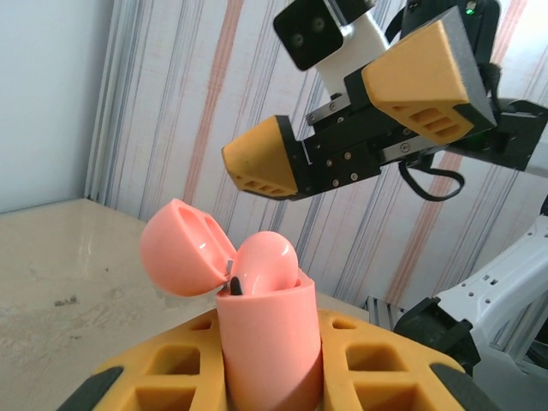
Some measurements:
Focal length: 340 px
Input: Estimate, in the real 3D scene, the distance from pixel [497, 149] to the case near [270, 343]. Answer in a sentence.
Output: The distance separating pixel [497, 149] and the case near [270, 343] is roughly 0.286 meters.
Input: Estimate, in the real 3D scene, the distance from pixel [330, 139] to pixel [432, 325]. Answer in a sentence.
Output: The distance separating pixel [330, 139] and pixel [432, 325] is roughly 0.290 meters.
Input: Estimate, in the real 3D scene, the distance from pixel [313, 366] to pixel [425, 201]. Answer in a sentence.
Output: The distance separating pixel [313, 366] and pixel [425, 201] is roughly 0.694 meters.
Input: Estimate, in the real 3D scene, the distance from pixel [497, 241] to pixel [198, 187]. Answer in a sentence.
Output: The distance separating pixel [497, 241] and pixel [198, 187] is roughly 0.655 meters.
